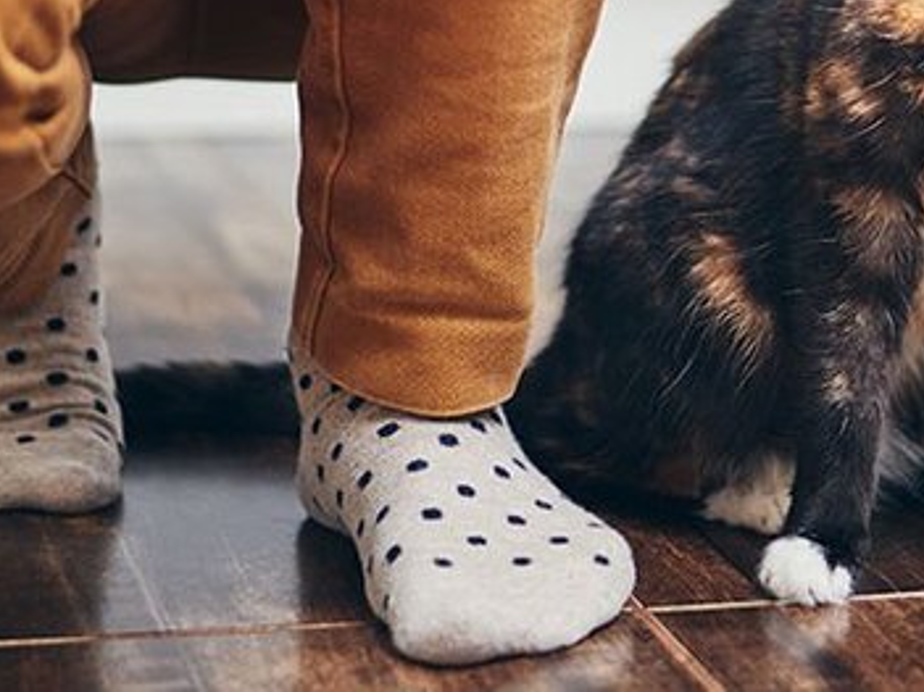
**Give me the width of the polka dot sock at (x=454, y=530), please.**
0.09 metres.

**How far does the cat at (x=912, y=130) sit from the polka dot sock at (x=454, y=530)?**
0.24 metres.

